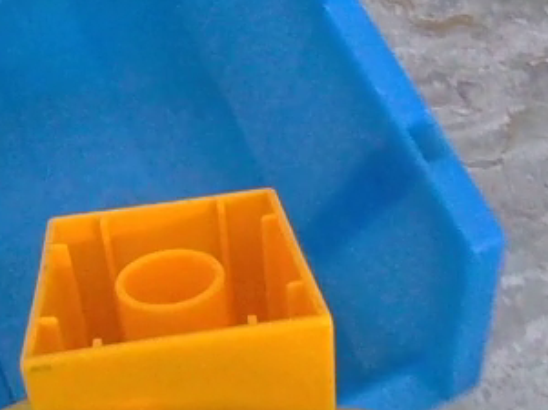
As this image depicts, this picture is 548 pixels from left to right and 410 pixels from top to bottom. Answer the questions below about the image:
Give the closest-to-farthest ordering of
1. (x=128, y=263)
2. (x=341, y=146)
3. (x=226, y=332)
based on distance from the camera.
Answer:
(x=226, y=332)
(x=128, y=263)
(x=341, y=146)

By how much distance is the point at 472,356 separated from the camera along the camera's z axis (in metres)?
0.218

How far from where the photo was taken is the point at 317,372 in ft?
0.249

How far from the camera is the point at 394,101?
7.68 inches

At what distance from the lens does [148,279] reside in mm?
90

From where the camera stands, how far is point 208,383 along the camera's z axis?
0.074 metres

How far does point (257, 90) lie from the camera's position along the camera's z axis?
270 millimetres

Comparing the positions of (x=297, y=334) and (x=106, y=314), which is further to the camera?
(x=106, y=314)

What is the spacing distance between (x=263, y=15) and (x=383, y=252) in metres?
0.088

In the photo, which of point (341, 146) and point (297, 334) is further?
point (341, 146)

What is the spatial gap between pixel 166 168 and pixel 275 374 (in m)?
0.223

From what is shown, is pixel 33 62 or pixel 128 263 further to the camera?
pixel 33 62

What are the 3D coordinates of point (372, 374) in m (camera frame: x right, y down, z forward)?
(0.034, 0.060, 0.263)

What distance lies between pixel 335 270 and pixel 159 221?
0.565ft

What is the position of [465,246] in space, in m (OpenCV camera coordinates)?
(0.048, 0.010, 0.188)

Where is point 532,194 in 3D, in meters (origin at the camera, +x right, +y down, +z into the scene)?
(0.110, -0.005, 0.322)

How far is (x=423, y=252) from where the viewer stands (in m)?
0.206

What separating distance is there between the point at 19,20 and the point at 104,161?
0.251ft

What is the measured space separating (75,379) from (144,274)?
21mm

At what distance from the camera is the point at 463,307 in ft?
0.655

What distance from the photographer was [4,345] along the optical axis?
0.260 meters

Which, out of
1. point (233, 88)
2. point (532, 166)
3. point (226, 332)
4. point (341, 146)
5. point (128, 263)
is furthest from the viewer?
point (532, 166)

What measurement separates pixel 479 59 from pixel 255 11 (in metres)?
0.137
